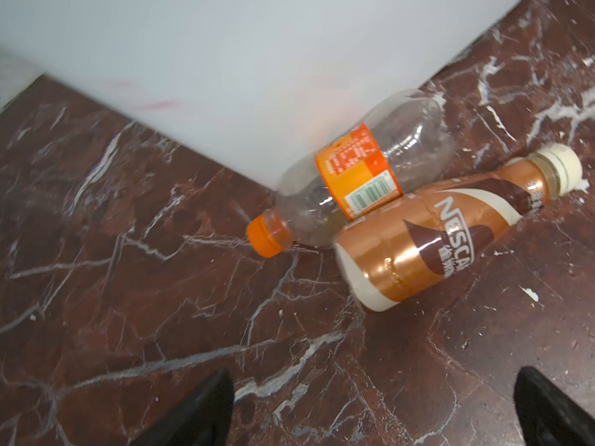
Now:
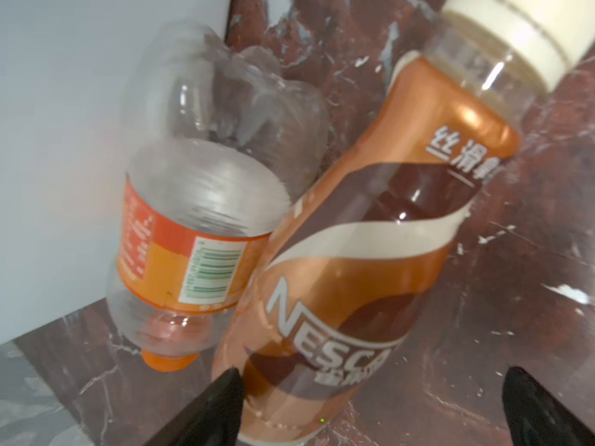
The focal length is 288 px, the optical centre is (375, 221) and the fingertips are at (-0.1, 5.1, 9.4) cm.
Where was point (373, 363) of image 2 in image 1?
[465, 260]
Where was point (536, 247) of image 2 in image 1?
[521, 265]
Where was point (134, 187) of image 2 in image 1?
[370, 133]
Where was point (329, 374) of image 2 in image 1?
[448, 250]
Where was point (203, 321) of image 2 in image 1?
[338, 218]
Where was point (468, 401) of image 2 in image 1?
[454, 352]
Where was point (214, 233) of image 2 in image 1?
[393, 173]
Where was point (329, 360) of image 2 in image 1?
[455, 242]
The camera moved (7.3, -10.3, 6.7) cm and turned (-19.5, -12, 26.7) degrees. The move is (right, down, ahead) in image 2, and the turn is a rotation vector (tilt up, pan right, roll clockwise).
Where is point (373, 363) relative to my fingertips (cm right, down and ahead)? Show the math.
Match in image 1: (465, 260)
Lens distortion: small
Corrected for the turn = (465, 260) rotated by (19.5, 12, -26.7) degrees = (525, 96)
Shift in y = 96 - 363 = -267 px
Pixels from centre = 96 - 221 = -125 px
Depth = (focal length × move down - pixels from centre × move ahead) / shift = (288 × (-10.3) - (-125) × 6.7) / (-267) = (-2966.4 - (-837.5)) / (-267) = -2128.9 / (-267) = 8.0 cm
Right of the camera ≈ 0.0 cm
Down from the camera ≈ 3.7 cm
From the fingertips = (right, down, depth) - fingertips = (0.0, 3.7, 8.0) - (-0.1, 5.1, 9.4) = (0.1, -1.4, -1.4) cm
Between the fingers? no
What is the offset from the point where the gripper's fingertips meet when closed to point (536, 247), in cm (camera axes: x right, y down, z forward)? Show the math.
Match in image 1: (521, 265)
Lens distortion: small
Corrected for the turn = (521, 265) rotated by (19.5, 12, -26.7) degrees = (596, 67)
Shift in y = 67 - 247 = -180 px
Pixels from centre = 67 - 221 = -154 px
Depth = (focal length × move down - pixels from centre × move ahead) / shift = (288 × (-10.3) - (-154) × 6.7) / (-180) = (-2966.4 - (-1031.8)) / (-180) = -1934.6 / (-180) = 10.7 cm
Right of the camera = (x - centre x) × depth / focal length = (536 - 375) × 10.7 / 288 = 6.0 cm
Down from the camera = (y - centre y) × depth / focal length = (247 - 221) × 10.7 / 288 = 1.0 cm
From the fingertips = (right, down, depth) - fingertips = (6.0, 1.0, 10.7) - (-0.1, 5.1, 9.4) = (6.1, -4.1, 1.3) cm
Between the fingers? no
